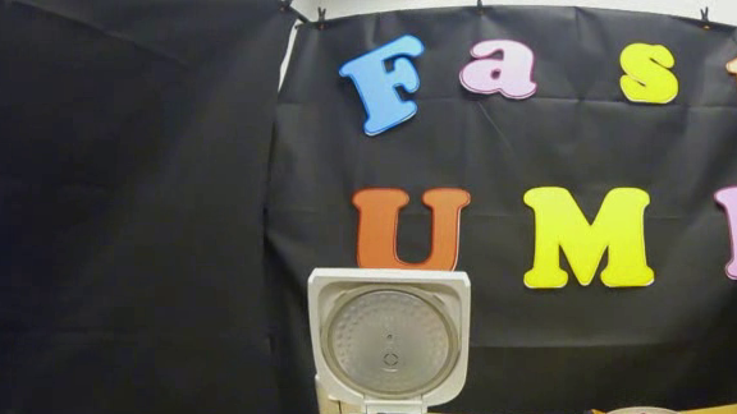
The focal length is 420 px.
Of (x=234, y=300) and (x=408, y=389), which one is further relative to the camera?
(x=234, y=300)

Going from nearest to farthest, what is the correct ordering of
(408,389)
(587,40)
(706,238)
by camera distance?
(408,389) → (706,238) → (587,40)

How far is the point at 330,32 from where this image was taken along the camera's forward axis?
4.275ft

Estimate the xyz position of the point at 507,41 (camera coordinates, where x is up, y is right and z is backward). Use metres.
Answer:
(0.591, 0.385, -1.112)

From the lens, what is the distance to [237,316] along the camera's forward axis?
1.02 metres

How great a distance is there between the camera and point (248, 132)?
3.703 feet

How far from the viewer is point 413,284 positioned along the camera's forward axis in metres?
0.54

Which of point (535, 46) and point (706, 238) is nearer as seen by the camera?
point (706, 238)

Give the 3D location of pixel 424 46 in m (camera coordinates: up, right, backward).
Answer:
(0.573, 0.140, -1.189)

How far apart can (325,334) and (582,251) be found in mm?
718

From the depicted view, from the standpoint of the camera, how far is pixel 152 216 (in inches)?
34.16

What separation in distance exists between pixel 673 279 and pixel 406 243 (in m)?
0.72

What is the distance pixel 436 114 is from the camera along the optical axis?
3.719ft

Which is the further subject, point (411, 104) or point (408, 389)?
point (411, 104)

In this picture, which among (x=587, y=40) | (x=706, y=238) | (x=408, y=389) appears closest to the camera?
(x=408, y=389)

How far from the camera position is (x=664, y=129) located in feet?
2.98

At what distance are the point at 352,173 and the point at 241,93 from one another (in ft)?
1.40

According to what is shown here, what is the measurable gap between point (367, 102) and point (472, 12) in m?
0.49

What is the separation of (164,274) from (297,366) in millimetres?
486

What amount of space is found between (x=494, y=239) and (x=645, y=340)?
0.50 metres

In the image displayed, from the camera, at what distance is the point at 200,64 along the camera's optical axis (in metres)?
0.97

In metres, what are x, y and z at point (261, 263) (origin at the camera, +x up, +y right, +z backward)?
(-0.172, -0.310, -1.124)

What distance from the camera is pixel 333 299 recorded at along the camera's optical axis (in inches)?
21.59
